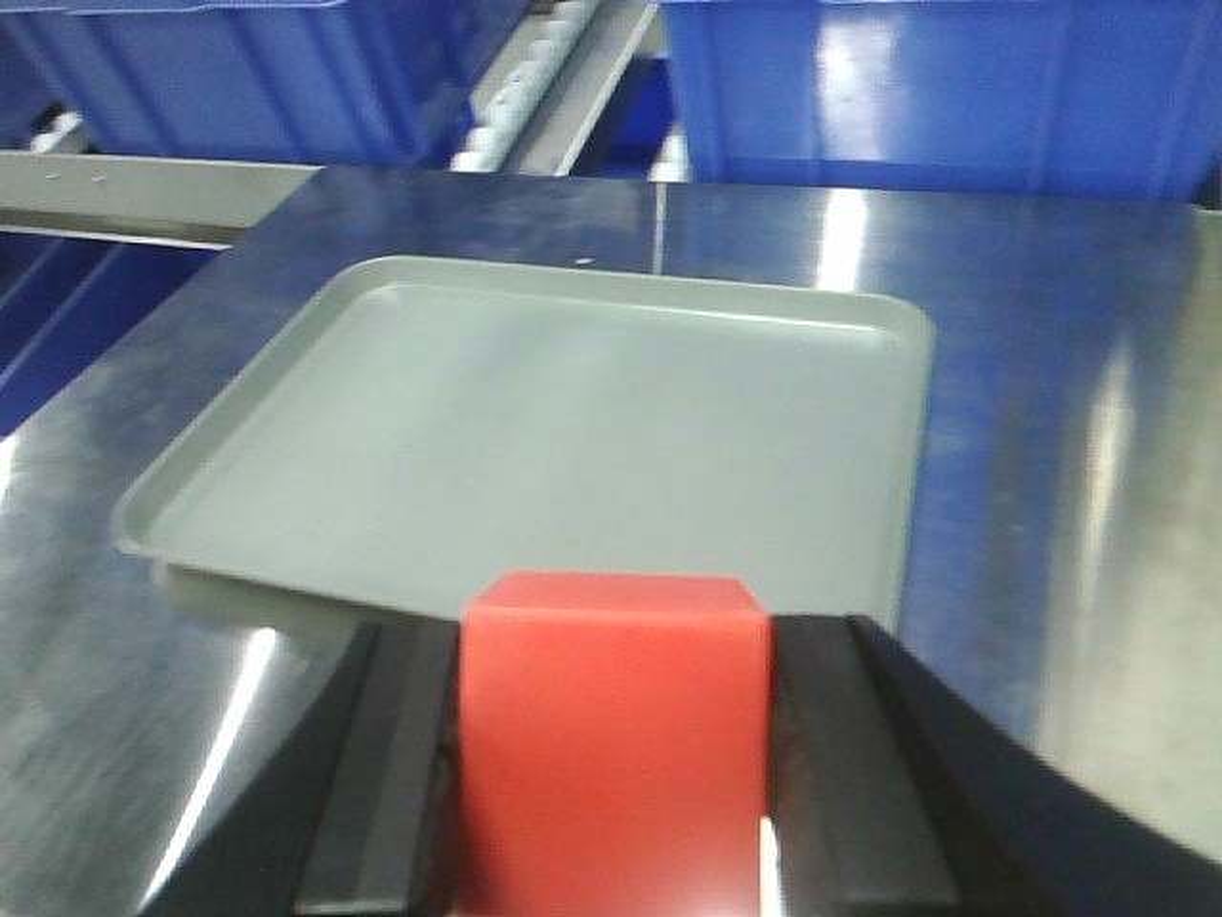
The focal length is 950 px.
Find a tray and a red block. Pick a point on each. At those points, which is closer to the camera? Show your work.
Tray: pixel (451, 425), depth ≈ 45.3 cm
Red block: pixel (613, 692), depth ≈ 9.7 cm
Depths: 9.7 < 45.3
Closer to the camera: red block
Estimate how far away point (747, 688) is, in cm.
9.8
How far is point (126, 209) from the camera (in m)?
0.788
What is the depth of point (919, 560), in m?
0.367
